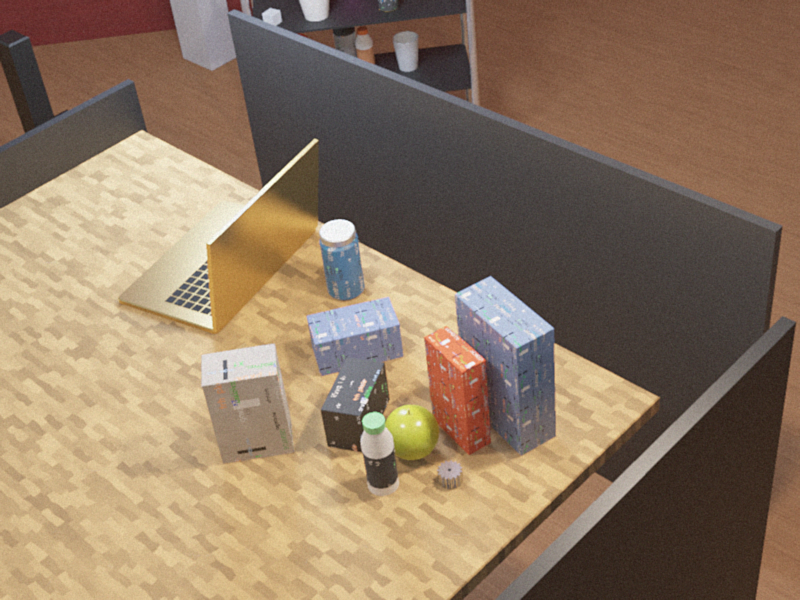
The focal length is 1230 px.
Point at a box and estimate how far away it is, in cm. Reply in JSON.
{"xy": [247, 403], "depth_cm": 175.1}
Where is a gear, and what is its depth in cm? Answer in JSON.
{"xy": [450, 475], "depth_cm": 173.3}
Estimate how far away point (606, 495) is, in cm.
139.3
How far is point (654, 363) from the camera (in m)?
2.263
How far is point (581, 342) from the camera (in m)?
2.384
